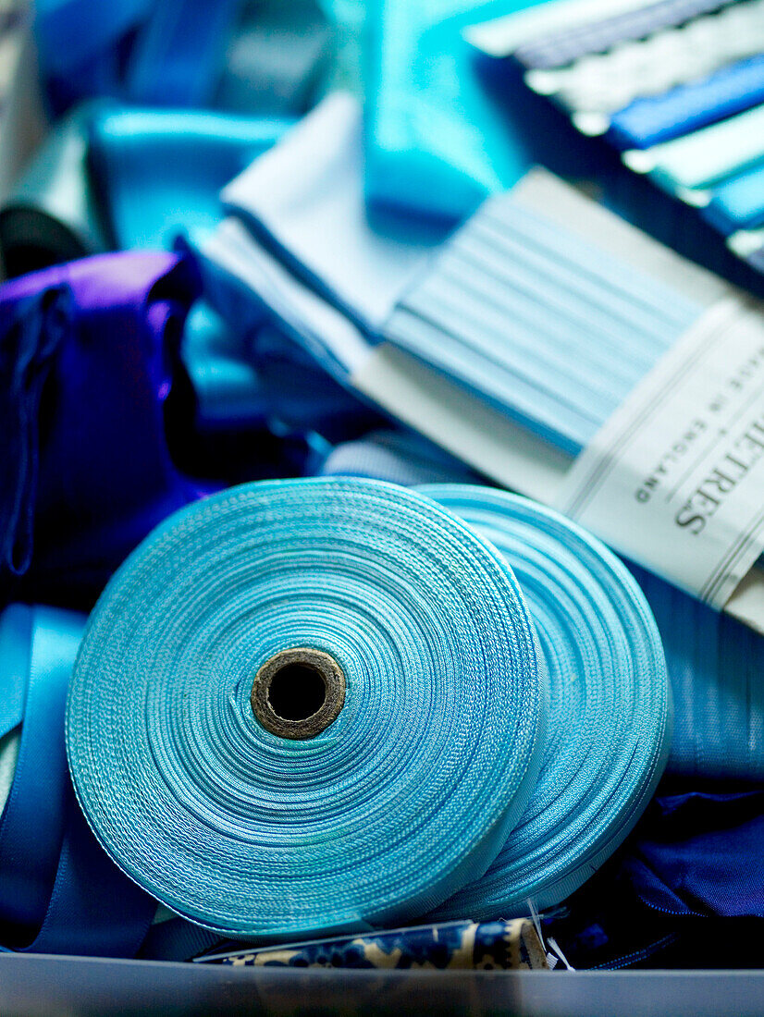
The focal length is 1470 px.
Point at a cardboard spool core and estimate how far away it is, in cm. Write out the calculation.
Pixel: (298, 692)
Edges: (261, 723), (336, 661)
Span in the image = sqrt((336 - 261)^2 + (723 - 661)^2) = 97 px
Real span ≈ 2.0 cm
Distance from the camera = focal length * real span / span in the image = 1470 * 2.0 / 97 = 30.3 cm
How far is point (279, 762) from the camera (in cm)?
29.7
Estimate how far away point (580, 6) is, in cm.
40.3
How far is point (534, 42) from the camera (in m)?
0.387
